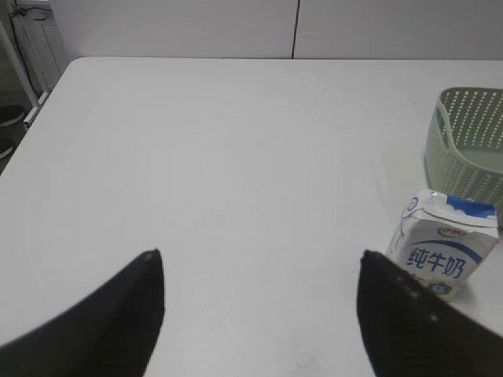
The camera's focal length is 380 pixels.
For alignment with the basket near (474, 169), the direction of travel is right.
Measured along the approach axis, the fingertips are short of the basket near (474, 169) by 26.8 centimetres.
